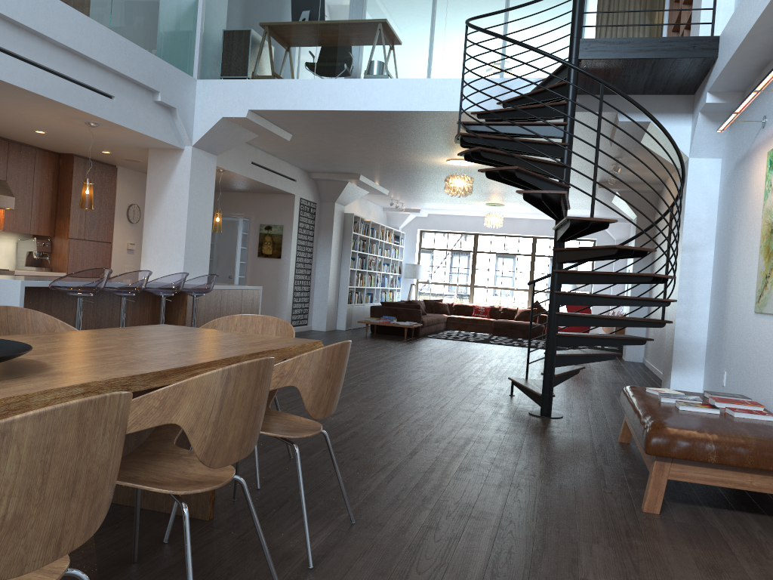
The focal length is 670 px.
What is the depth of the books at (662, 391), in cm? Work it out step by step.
Edges: (645, 390), (684, 392)
True span ≈ 26.8 cm
Span in the image = √((684 - 645)² + (392 - 390)²) = 39 px
Distance = focal length · true span / span in the image = 670 · 26.8 / 39 = 460.4 cm
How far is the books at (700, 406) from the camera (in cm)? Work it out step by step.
Edges: (675, 404), (719, 410)
True span ≈ 26.8 cm
Span in the image = √((719 - 675)² + (410 - 404)²) = 44 px
Distance = focal length · true span / span in the image = 670 · 26.8 / 44 = 408.1 cm
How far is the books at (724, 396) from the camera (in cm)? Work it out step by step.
Edges: (703, 394), (751, 399)
True span ≈ 33.1 cm
Span in the image = √((751 - 703)² + (399 - 394)²) = 48 px
Distance = focal length · true span / span in the image = 670 · 33.1 / 48 = 462.0 cm
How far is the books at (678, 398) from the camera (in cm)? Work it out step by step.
Edges: (658, 397), (702, 400)
True span ≈ 28.3 cm
Span in the image = √((702 - 658)² + (400 - 397)²) = 44 px
Distance = focal length · true span / span in the image = 670 · 28.3 / 44 = 430.9 cm
